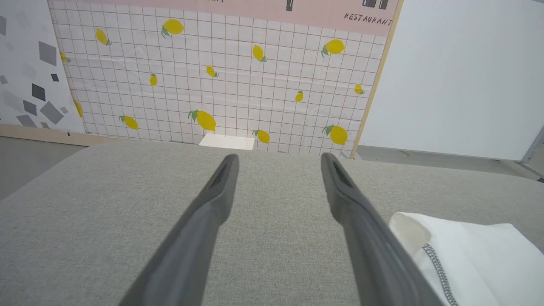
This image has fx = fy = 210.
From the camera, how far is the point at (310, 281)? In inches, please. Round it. about 8 inches
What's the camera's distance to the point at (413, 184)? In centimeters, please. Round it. about 37 centimeters
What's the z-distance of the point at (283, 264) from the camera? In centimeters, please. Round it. about 21 centimeters
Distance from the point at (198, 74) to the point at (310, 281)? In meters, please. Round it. about 0.82 meters
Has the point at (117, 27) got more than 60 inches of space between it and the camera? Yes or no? no
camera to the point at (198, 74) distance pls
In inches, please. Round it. about 32 inches
